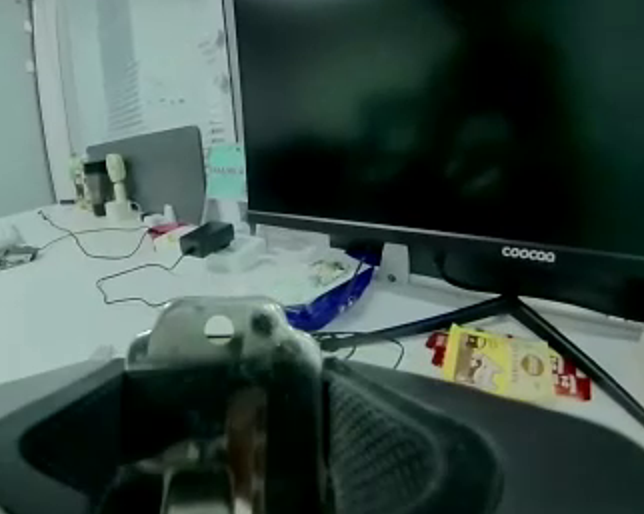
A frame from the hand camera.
<question>For this image, determine the depth of point (x=143, y=237). [centimeters] Answer in JSON.</question>
<answer>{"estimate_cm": 63.4}</answer>
<question>I'm trying to tell which is farther from the camera, point (x=417, y=393) or point (x=73, y=35). Answer in JSON.</question>
<answer>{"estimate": "point (x=73, y=35)"}</answer>
<question>Can you tell how far point (x=151, y=153) is from the camera? [centimeters] Answer in JSON.</question>
<answer>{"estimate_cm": 67.1}</answer>
<question>i need the depth for point (x=109, y=473)
[centimeters] Answer in JSON.</question>
<answer>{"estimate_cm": 6.3}</answer>
<question>Can you tell if point (x=65, y=117) is more than 50 centimeters away from the camera? Answer in JSON.</question>
<answer>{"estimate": true}</answer>
<question>how about point (x=383, y=179), is it farther than 10 centimeters from the camera
Answer in JSON.</question>
<answer>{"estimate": true}</answer>
<question>what's the real distance point (x=73, y=35) to point (x=65, y=117)
[centimeters] Answer in JSON.</question>
<answer>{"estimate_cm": 43.5}</answer>
